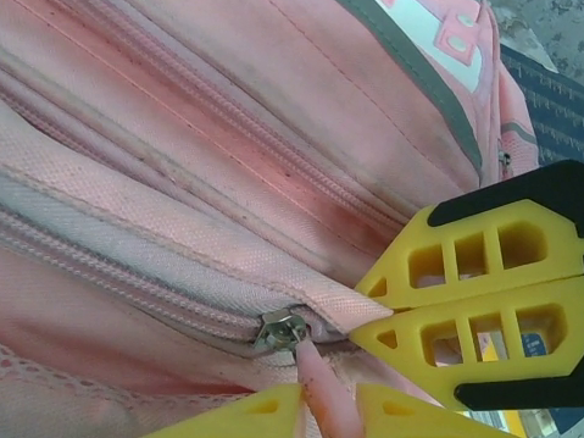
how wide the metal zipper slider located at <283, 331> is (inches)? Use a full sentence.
The span of the metal zipper slider located at <283, 331> from edge to edge is 0.4 inches.
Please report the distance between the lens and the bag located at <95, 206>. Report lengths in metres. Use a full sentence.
Measured from the camera, the bag located at <95, 206> is 0.094 metres away.
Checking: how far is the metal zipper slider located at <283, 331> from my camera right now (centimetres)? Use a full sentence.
The metal zipper slider located at <283, 331> sits 11.0 centimetres from the camera.
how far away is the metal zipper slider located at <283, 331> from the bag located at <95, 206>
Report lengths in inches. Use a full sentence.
The direct distance between the bag located at <95, 206> and the metal zipper slider located at <283, 331> works out to 1.9 inches.
